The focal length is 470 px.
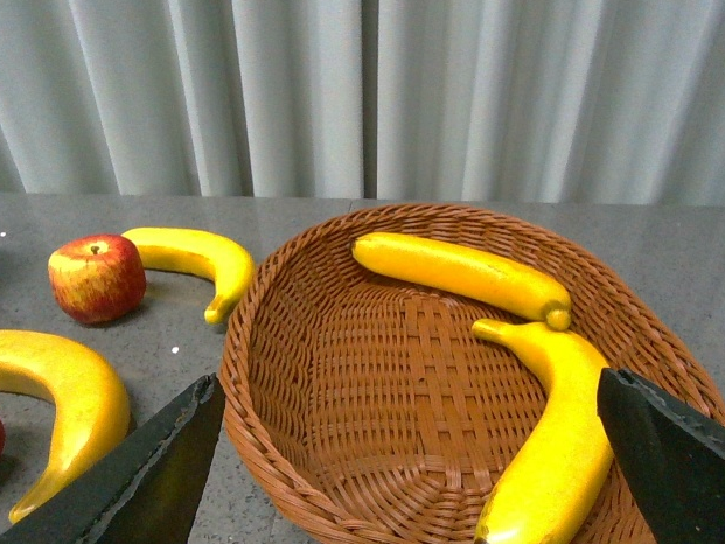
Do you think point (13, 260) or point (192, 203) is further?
point (192, 203)

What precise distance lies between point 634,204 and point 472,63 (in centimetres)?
28.9

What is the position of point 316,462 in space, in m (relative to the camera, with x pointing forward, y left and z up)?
(0.253, 0.025, -0.105)

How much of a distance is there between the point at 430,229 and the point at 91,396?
29.2 cm

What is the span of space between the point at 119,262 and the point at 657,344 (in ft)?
1.26

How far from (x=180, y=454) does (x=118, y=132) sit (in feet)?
2.13

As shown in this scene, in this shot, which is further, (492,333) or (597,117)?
(597,117)

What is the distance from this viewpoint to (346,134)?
0.61 metres

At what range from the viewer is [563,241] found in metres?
0.37

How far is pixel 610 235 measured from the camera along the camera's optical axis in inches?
21.06

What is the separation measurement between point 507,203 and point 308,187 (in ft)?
0.91

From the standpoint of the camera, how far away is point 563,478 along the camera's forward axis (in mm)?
206

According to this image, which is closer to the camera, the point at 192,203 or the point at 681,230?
the point at 681,230

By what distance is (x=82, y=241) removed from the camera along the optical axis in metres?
0.38

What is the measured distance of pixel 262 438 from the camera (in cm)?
19.7

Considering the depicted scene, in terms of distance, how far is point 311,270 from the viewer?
37.9 cm

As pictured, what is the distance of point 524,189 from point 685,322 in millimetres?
314

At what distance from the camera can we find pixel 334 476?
0.24m

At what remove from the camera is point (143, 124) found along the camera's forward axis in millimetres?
625

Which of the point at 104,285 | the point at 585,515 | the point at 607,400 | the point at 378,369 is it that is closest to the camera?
the point at 607,400

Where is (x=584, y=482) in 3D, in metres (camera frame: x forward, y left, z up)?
(0.207, -0.100, -0.095)

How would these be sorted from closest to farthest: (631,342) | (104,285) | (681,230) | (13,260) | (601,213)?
(631,342), (104,285), (13,260), (681,230), (601,213)

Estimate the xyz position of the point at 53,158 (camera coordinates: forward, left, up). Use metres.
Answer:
(0.656, 0.442, 0.163)
